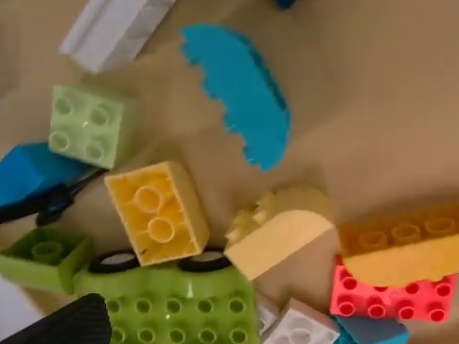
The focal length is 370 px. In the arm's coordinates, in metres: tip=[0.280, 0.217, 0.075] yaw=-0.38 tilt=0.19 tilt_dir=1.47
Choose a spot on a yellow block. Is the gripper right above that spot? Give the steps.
Yellow block: at (159, 213)
Going straight down, the gripper lands at: (295, 213)
Error right in the picture ≈ -0.066 m
Error up in the picture ≈ -0.006 m
Picture right, in the arm's axes = (cos(yaw), sin(yaw)) = (cos(-0.38), sin(-0.38)) = (0.929, -0.371)
Picture up, in the arm's axes = (-sin(yaw), cos(yaw)) = (0.371, 0.929)
Move = error right × picture right + error up × picture up = -0.066 × (0.929, -0.371) + (-0.006) × (0.371, 0.929) = (-0.064, 0.019) m
Target = tip + move = (0.280, 0.217) + (-0.064, 0.019) = (0.216, 0.236) m
Distance to move = √((-0.064)² + 0.019²) = 0.067 m
Lined up (within 0.02 m)? 0.067 ≥ 0.02, so no
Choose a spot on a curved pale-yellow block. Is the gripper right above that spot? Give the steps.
Curved pale-yellow block: at (279, 229)
Going straight down, the gripper lands at: (295, 213)
Error right in the picture ≈ -0.007 m
Error up in the picture ≈ -0.008 m
Picture right, in the arm's axes = (cos(yaw), sin(yaw)) = (cos(-0.38), sin(-0.38)) = (0.929, -0.371)
Picture up, in the arm's axes = (-sin(yaw), cos(yaw)) = (0.371, 0.929)
Move = error right × picture right + error up × picture up = -0.007 × (0.929, -0.371) + (-0.008) × (0.371, 0.929) = (-0.009, -0.005) m
Target = tip + move = (0.280, 0.217) + (-0.009, -0.005) = (0.271, 0.212) m
Distance to move = √((-0.009)² + (-0.005)²) = 0.010 m
Lined up (within 0.02 m)? 0.010 < 0.02, so yes
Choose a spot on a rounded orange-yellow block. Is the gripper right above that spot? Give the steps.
Rounded orange-yellow block: at (411, 244)
Going straight down, the gripper lands at: (295, 213)
Error right in the picture ≈ 0.052 m
Error up in the picture ≈ -0.015 m
Picture right, in the arm's axes = (cos(yaw), sin(yaw)) = (cos(-0.38), sin(-0.38)) = (0.929, -0.371)
Picture up, in the arm's axes = (-sin(yaw), cos(yaw)) = (0.371, 0.929)
Move = error right × picture right + error up × picture up = 0.052 × (0.929, -0.371) + (-0.015) × (0.371, 0.929) = (0.043, -0.033) m
Target = tip + move = (0.280, 0.217) + (0.043, -0.033) = (0.323, 0.184) m
Distance to move = √(0.043² + (-0.033)²) = 0.054 m
Lined up (within 0.02 m)? 0.054 ≥ 0.02, so no
